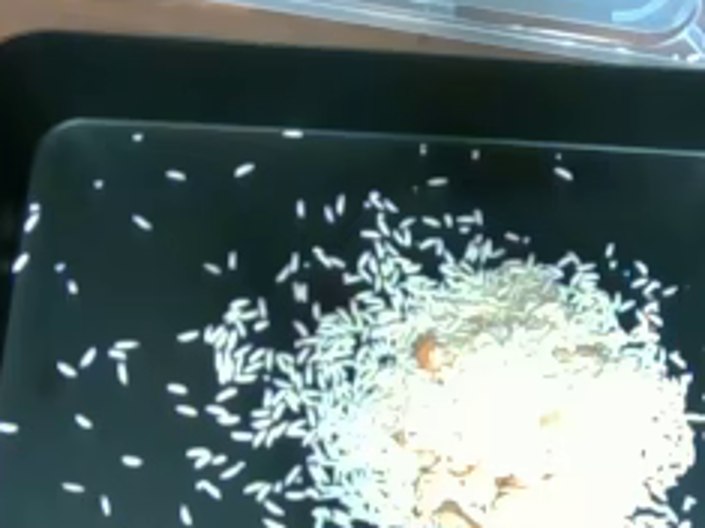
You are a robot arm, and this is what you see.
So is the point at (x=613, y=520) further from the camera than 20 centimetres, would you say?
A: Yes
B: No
A
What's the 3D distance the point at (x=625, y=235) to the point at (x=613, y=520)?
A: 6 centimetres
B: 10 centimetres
B
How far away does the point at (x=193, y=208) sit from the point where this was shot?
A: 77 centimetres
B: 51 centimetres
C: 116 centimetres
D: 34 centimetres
D
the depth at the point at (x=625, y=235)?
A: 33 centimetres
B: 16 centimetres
A
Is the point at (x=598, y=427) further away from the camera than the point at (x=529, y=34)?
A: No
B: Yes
A
